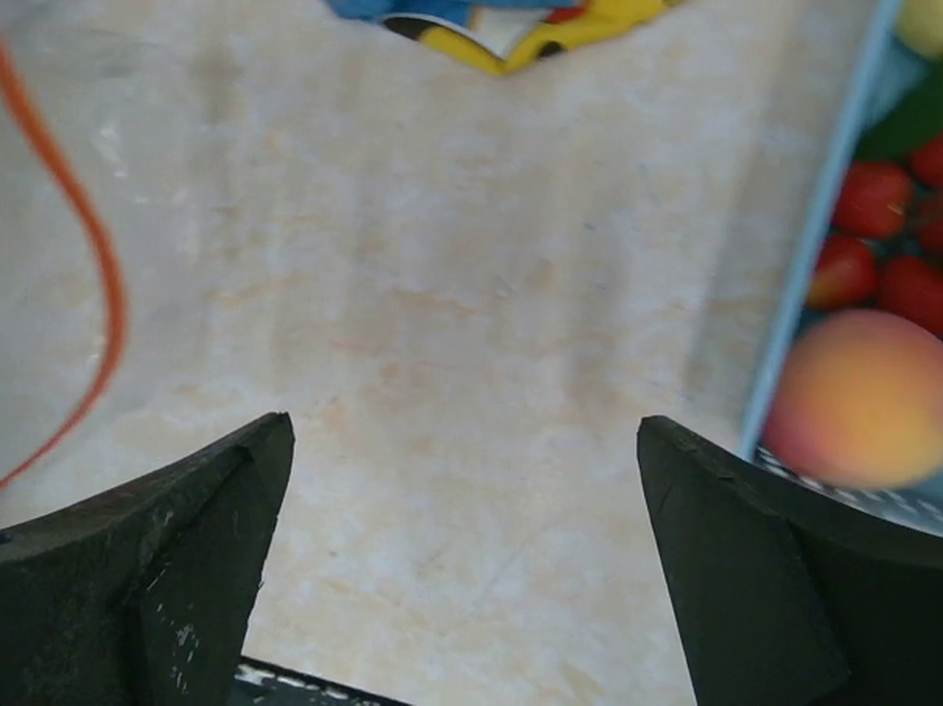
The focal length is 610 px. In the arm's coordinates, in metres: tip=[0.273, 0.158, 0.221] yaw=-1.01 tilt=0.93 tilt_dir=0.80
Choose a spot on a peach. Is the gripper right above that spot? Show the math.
Peach: at (873, 406)
Spot straight below the gripper: (579, 382)
Offset right in the picture ≈ 0.126 m
Offset up in the picture ≈ -0.004 m
Picture right, in the arm's axes = (cos(yaw), sin(yaw)) = (cos(-1.01), sin(-1.01)) = (0.532, -0.847)
Picture up, in the arm's axes = (-sin(yaw), cos(yaw)) = (0.847, 0.532)
Move = offset right × picture right + offset up × picture up = 0.126 × (0.532, -0.847) + (-0.004) × (0.847, 0.532) = (0.064, -0.109) m
Target = tip + move = (0.273, 0.158) + (0.064, -0.109) = (0.337, 0.049) m
Distance to move = √(0.064² + (-0.109)²) = 0.126 m
Lined up (within 0.02 m)? 0.126 ≥ 0.02, so no
